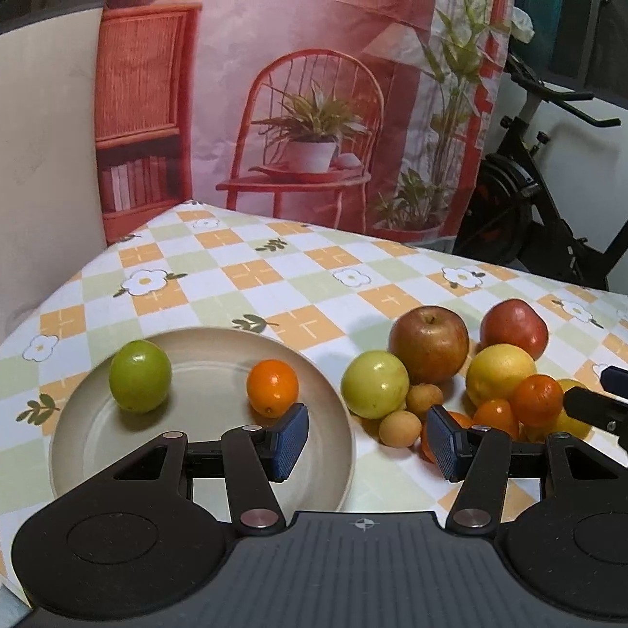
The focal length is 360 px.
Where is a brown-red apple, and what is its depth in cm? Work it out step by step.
Position in the image: (429, 337)
Endpoints: (409, 310), (453, 376)
Apparent size = √((453 − 409)² + (376 − 310)²) = 79 px
Actual size ≈ 6.1 cm
Depth = focal length × actual size ÷ apparent size = 360 × 6.1 ÷ 79 = 27.8 cm
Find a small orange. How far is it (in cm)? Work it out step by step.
Position in the image: (272, 388)
Endpoints: (246, 389), (298, 389)
Apparent size = 298 − 246 = 52 px
Actual size ≈ 3.4 cm
Depth = focal length × actual size ÷ apparent size = 360 × 3.4 ÷ 52 = 23.5 cm
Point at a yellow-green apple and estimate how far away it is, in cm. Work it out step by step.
Position in the image: (375, 384)
Endpoints: (346, 403), (405, 369)
Apparent size = √((405 − 346)² + (403 − 369)²) = 68 px
Actual size ≈ 4.7 cm
Depth = focal length × actual size ÷ apparent size = 360 × 4.7 ÷ 68 = 24.9 cm
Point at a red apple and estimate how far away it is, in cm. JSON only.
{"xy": [514, 329], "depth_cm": 29.9}
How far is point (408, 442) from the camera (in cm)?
23.0
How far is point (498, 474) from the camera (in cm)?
7.6
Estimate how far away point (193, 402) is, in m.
0.23
